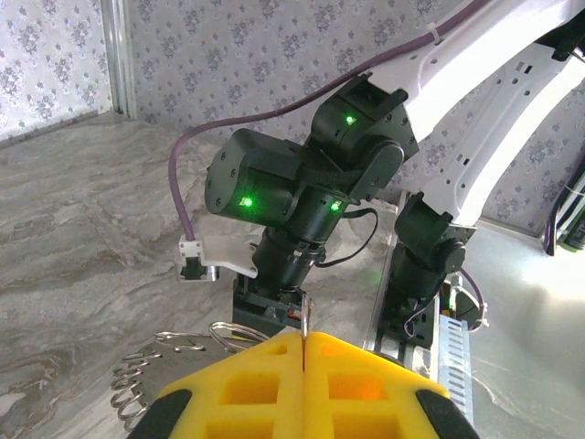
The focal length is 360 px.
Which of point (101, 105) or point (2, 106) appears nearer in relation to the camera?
point (2, 106)

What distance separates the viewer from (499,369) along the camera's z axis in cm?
44.1

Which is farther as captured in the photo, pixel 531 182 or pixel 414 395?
pixel 531 182

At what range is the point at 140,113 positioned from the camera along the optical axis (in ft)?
3.068

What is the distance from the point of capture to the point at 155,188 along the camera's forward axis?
626 mm

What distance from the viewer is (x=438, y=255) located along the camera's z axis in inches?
17.25

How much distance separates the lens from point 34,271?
43.6 cm

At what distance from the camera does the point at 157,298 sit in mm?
437

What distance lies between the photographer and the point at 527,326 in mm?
511

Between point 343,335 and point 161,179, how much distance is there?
0.427 m

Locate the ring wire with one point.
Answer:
(302, 318)

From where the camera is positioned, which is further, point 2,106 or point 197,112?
point 197,112

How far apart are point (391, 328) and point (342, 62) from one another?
0.518 meters

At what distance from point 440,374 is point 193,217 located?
41.6 cm

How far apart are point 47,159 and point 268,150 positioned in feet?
1.891

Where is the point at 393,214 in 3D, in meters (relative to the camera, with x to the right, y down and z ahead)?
(0.188, -0.011, 0.700)

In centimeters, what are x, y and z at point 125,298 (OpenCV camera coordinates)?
(-20.6, 9.4, 42.9)

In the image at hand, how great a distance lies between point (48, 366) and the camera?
0.348 meters
